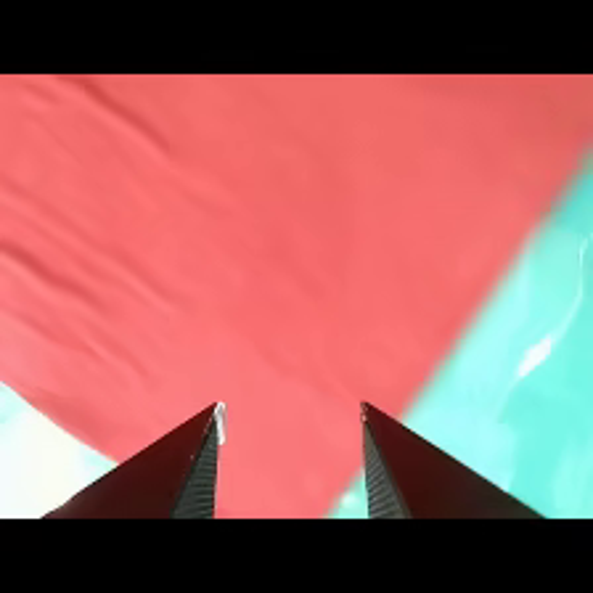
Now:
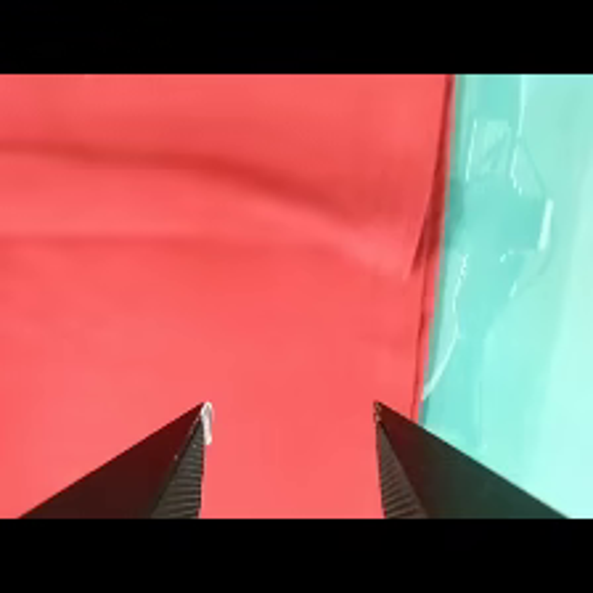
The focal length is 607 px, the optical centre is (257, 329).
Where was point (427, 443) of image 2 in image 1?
on the gripper
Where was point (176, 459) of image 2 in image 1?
on the gripper
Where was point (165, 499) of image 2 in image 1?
on the gripper
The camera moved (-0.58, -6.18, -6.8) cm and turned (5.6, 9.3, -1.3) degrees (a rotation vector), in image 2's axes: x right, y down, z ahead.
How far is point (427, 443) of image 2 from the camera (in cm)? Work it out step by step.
Match in image 1: it moves with the camera, so can't triangulate
Depth ~ 14.0 cm
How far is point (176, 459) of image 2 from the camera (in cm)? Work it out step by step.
Match in image 1: it moves with the camera, so can't triangulate
Depth ~ 12.8 cm
